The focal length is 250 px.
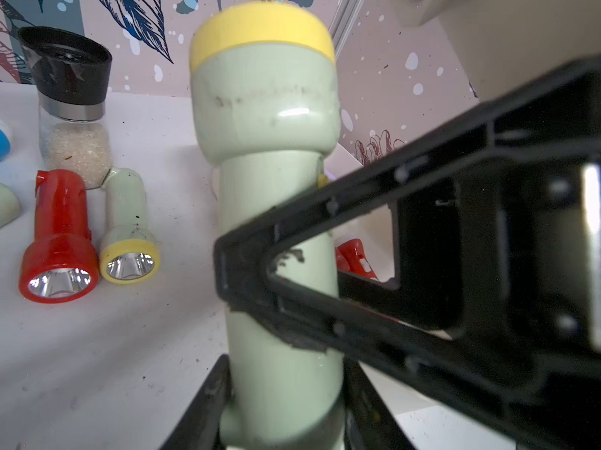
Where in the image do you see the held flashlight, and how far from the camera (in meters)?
[276,195], 0.062 meters

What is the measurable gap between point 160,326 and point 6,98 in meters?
0.355

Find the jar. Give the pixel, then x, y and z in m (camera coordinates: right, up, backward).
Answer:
[73,116], at (-0.209, 0.093, -0.217)

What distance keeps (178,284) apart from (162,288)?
1.5 centimetres

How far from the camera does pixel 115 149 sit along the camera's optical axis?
1.058ft

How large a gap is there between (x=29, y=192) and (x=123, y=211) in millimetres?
104

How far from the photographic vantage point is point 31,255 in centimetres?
16.8

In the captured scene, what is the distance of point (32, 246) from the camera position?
6.80 inches

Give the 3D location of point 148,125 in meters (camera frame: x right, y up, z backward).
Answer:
(-0.245, 0.150, -0.389)

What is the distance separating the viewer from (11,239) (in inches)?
7.88

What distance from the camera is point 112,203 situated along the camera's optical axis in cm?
23.3

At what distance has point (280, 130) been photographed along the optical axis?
0.061m

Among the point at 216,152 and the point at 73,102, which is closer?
the point at 216,152

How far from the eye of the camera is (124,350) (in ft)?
0.623

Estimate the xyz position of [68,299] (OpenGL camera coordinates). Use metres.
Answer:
(-0.184, -0.056, -0.190)

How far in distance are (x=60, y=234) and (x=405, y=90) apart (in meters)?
0.711

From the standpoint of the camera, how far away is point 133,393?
6.94 inches

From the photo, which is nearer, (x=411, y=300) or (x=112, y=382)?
(x=411, y=300)

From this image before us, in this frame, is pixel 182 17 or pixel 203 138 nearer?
pixel 203 138
